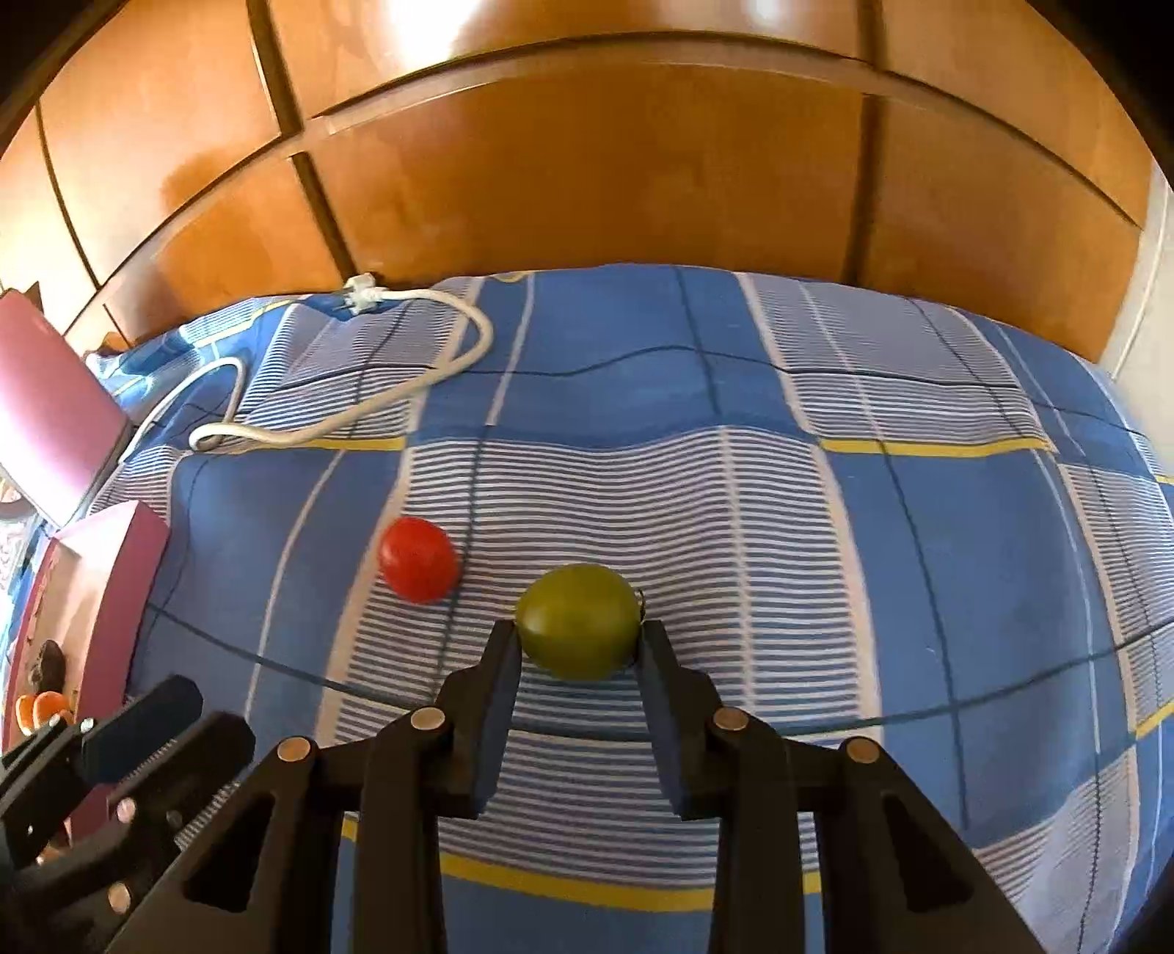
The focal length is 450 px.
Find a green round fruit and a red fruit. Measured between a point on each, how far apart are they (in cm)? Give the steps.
Green round fruit: pixel (577, 617), depth: about 10.9 cm
Red fruit: pixel (417, 558), depth: about 13.3 cm
Difference in the image plane: about 5.0 cm
Depth difference = 13.3 - 10.9 = 2.4 cm
Distance = sqrt(difference in the image plane^2 + depth difference^2) = sqrt(5.0^2 + 2.4^2) = 5.5 cm
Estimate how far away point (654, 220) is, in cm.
25.1
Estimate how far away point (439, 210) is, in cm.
25.3
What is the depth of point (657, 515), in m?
0.15
